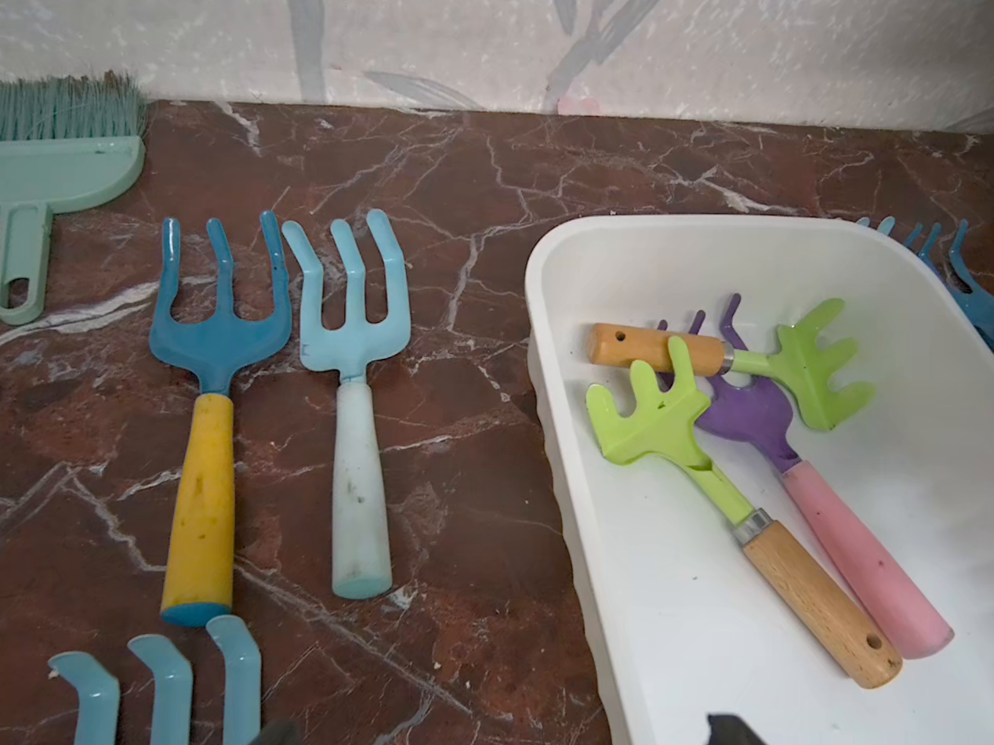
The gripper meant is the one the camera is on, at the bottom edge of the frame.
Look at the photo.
How much left-right adjustment before the fingers are lined up with the light blue rake seen at [169, 744]? Answer: Left by 5.0 inches.
Teleop check: in the wrist view, should I jog up or down to line up with the light blue rake seen at [169, 744], and how far? Answer: Down by 3.9 inches.
How far back from the lens is the light blue rake seen at [169, 744]? Answer: 7.9 inches.
For the pale blue rake seen at [357, 433], what's the left/right correction for the gripper? Answer: Left by 2.8 inches.
How far must you still advance to be level with the yellow handle seen at [206, 433]? Answer: 6.3 inches.
Give me the side offset to the yellow handle seen at [206, 433], measured from the fingertips. Answer: Left by 5.5 inches.
